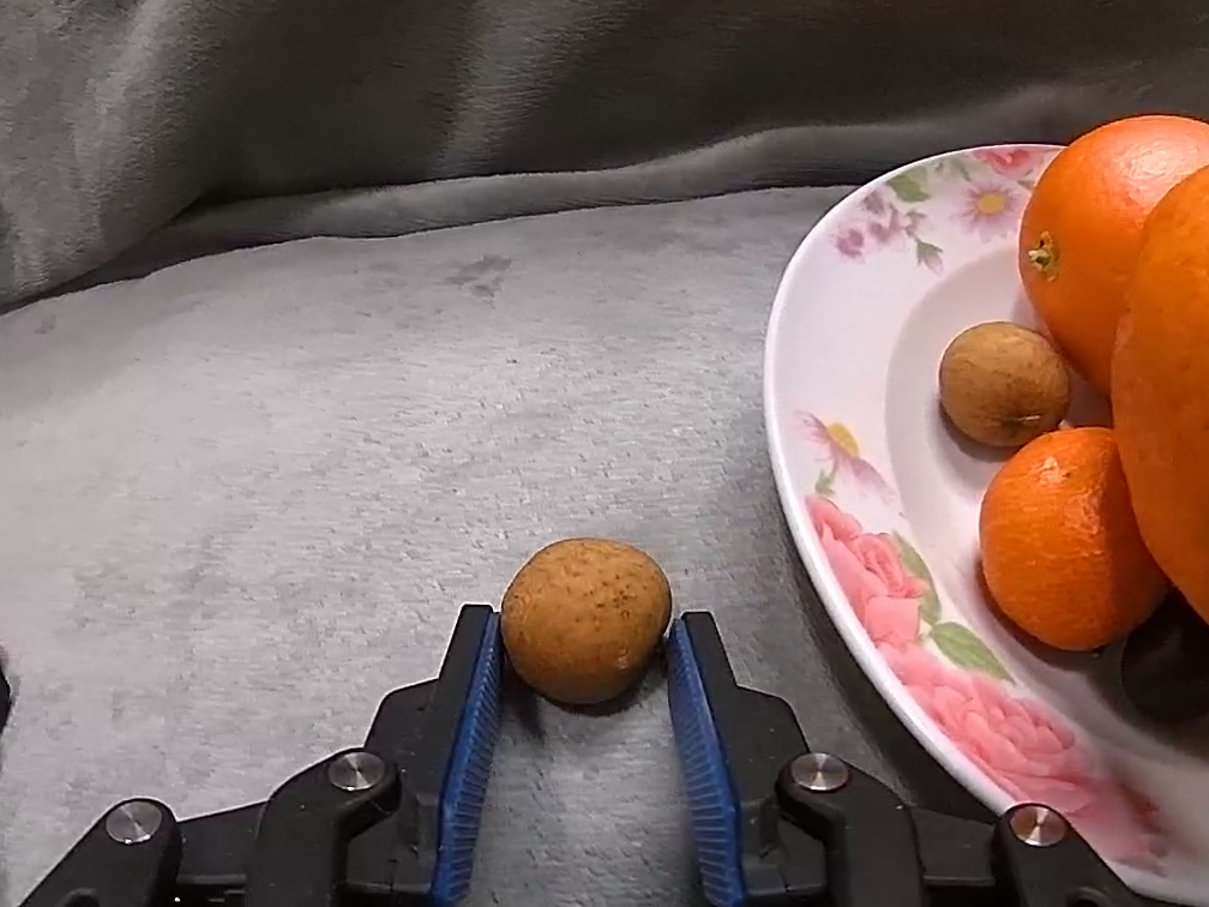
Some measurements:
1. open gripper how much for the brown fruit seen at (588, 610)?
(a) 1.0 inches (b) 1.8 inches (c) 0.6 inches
(a)
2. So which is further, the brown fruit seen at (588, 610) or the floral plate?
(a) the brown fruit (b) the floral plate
(b)
